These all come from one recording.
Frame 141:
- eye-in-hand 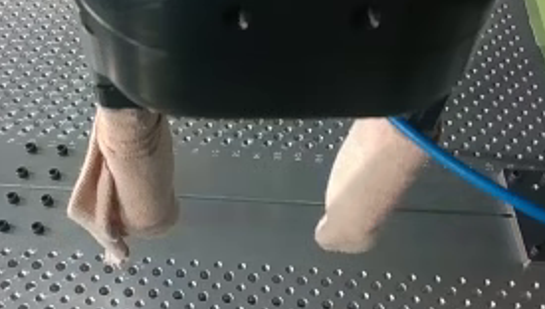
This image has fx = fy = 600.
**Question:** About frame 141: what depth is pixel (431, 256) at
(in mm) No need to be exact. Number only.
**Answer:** 519

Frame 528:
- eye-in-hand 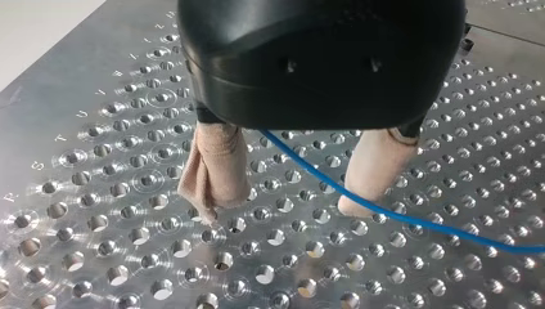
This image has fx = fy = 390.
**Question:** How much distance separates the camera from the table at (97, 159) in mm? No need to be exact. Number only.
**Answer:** 203

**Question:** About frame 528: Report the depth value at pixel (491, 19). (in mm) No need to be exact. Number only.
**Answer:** 380

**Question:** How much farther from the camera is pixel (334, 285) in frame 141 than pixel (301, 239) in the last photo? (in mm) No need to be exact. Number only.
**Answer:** 300

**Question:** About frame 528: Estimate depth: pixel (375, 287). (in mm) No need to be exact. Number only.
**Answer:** 183

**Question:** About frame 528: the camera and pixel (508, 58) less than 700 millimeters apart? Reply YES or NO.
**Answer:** YES

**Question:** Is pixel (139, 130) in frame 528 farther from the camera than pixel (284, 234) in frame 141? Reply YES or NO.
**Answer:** NO

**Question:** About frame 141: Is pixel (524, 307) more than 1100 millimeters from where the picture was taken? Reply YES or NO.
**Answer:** NO

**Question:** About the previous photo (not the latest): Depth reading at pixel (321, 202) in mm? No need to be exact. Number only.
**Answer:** 548

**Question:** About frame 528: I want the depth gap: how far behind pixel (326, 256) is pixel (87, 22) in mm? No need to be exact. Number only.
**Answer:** 87

